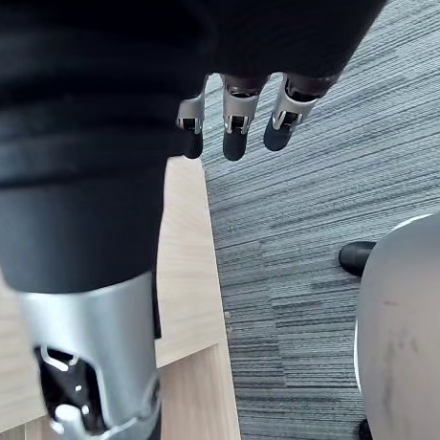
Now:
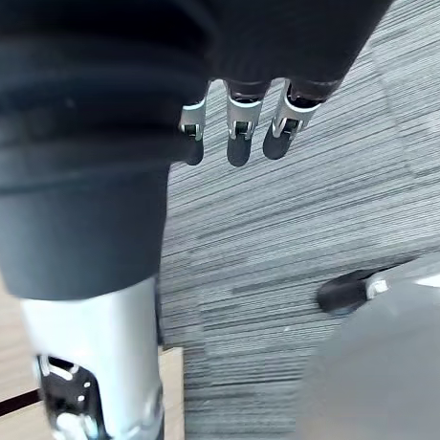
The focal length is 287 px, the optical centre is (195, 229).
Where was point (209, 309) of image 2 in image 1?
[284, 304]
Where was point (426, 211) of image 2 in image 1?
out of view
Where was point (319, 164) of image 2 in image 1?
[422, 148]
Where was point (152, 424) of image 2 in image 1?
on the gripper
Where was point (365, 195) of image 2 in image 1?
out of view
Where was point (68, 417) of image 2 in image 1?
on the gripper
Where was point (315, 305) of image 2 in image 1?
hidden
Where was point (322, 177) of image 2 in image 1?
[426, 163]
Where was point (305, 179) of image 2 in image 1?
[404, 165]
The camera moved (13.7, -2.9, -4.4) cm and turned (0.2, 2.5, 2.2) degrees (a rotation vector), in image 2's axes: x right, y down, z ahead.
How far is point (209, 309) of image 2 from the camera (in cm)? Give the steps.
Same point in image 1: (284, 304)
Lens distortion: small
Corrected for the turn = (284, 304) rotated by (-0.2, -2.5, -2.2) degrees = (273, 301)
Parallax in x = 273 - 209 = 64 px
Pixels from centre = 273 - 195 = 78 px
Depth = (focal length · move right - pixels from centre · move ahead) / parallax = (287 · 13.7 - 78 · (-4.4)) / 64 = (3931.9 - (-343.2)) / 64 = 4275.1 / 64 = 66.8 cm
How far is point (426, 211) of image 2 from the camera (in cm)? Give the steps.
Same point in image 1: out of view, so can't triangulate
Depth by eye ≈ 50.3 cm
